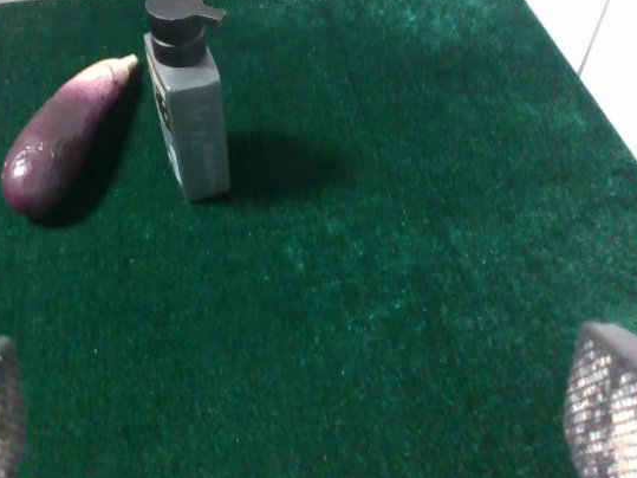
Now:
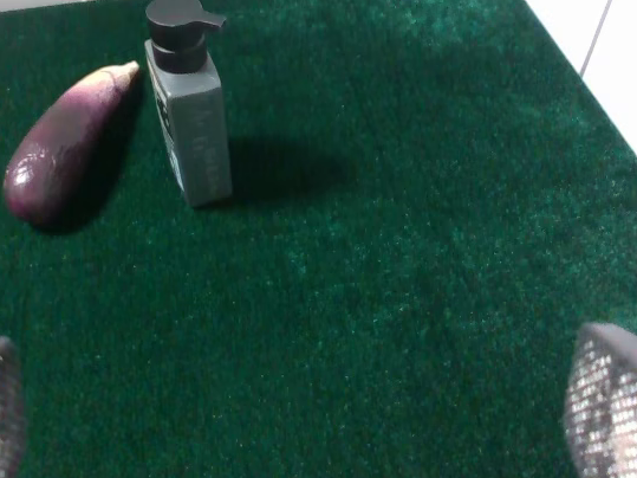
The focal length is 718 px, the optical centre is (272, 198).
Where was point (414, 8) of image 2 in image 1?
[413, 5]
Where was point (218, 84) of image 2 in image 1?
[217, 78]
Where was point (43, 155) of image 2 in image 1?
[41, 148]
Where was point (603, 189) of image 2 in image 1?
[599, 188]
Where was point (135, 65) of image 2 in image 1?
[134, 59]
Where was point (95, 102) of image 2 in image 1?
[93, 95]
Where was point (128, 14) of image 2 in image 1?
[127, 7]
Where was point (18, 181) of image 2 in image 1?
[16, 174]
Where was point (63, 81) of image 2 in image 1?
[61, 73]
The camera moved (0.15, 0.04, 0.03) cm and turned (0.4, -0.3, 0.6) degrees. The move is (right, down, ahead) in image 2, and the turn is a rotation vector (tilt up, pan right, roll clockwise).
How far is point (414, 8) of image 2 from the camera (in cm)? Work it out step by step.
In image 1: (413, 5)
Lens distortion: small
Corrected for the turn = (413, 5) rotated by (-0.4, 0.3, -0.6) degrees = (415, 9)
Parallax in x = 415 - 414 = 1 px, too small to triangulate
Depth ≈ 63.7 cm
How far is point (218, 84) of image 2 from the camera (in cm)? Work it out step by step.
In image 1: (217, 78)
Lens distortion: small
Corrected for the turn = (217, 78) rotated by (-0.4, 0.3, -0.6) degrees = (220, 84)
Parallax in x = 220 - 218 = 2 px, too small to triangulate
Depth ≈ 42.2 cm
